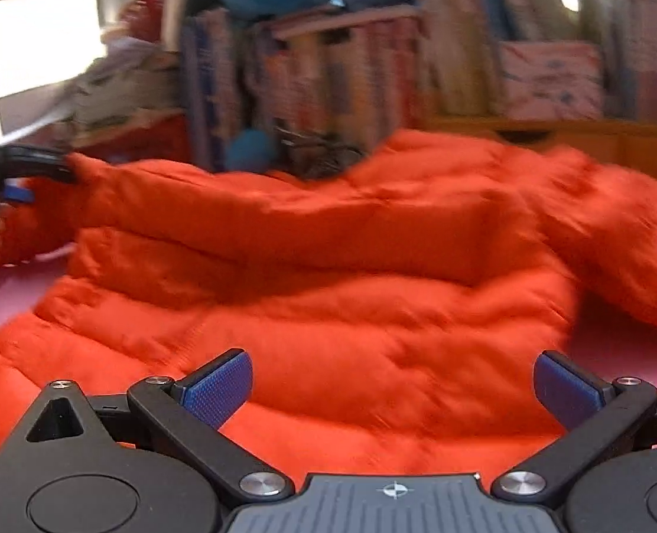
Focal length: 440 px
Would you say the surface at (562, 140) sits under 20 cm away from the camera? Return a boolean. Answer: False
Which one is closer to the lens, the surface at (66, 199) or the surface at (119, 153), in this image? Answer: The surface at (66, 199)
Is the surface at (319, 133) set back farther from the camera than the surface at (621, 64)? Return a boolean. Answer: True
Work out how far the surface at (119, 153) is from the surface at (319, 133). Round it. Answer: Roughly 38 cm
does the surface at (301, 411) sit further than 40 cm away from the lens
Return a boolean. Answer: False
100 cm: is the surface at (358, 50) farther than that from the camera? Return a boolean. Answer: False
What is the true 3D distance from the surface at (621, 64) to the surface at (562, 140)? Round it. Answer: Roughly 13 cm
